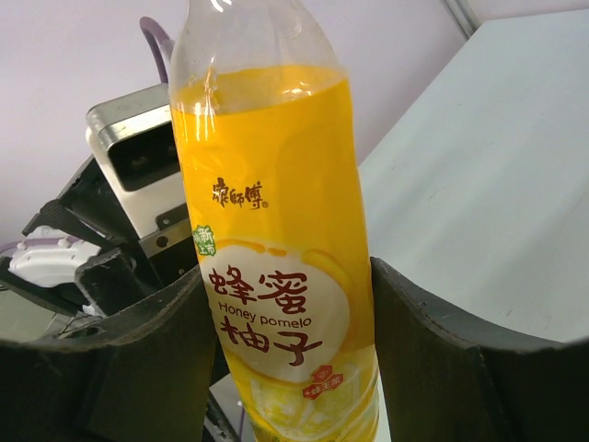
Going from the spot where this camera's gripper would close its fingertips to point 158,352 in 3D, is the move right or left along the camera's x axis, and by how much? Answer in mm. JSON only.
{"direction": "left", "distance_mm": 30}

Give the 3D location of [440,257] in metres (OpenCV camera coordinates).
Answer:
(0.207, 0.050, 0.525)

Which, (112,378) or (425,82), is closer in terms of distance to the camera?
(112,378)

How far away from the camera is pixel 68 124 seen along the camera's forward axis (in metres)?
0.666

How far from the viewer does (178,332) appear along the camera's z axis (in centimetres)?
9.2

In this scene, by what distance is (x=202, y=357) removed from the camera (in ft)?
0.372

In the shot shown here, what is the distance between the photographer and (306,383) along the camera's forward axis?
0.381ft

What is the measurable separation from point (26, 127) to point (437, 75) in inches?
32.54

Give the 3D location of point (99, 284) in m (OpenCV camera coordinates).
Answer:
(-0.094, 0.029, 0.168)

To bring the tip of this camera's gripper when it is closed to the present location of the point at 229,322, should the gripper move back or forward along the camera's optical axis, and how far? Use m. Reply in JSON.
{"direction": "back", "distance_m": 0.036}

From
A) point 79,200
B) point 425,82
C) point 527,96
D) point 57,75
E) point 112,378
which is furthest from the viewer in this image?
point 425,82

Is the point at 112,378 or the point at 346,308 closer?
the point at 112,378

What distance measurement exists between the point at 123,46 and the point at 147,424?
72.9cm

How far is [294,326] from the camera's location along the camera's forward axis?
107mm

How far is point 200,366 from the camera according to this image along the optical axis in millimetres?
111

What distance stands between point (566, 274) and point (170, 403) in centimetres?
44.5

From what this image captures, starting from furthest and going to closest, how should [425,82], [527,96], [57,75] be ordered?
[425,82]
[57,75]
[527,96]

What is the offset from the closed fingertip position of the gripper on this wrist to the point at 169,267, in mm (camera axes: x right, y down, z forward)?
(-71, 8, 51)

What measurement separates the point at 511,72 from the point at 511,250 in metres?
0.358

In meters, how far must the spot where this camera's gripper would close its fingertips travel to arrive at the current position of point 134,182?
0.097

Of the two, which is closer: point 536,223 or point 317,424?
point 317,424

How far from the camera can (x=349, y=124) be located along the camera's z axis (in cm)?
10.1

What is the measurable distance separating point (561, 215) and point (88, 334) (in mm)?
508

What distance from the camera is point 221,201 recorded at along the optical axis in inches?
3.78

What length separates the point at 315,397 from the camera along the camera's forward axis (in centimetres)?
12.0

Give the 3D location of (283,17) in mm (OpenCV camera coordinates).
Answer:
(-4, -53, 93)

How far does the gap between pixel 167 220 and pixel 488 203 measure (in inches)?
18.63
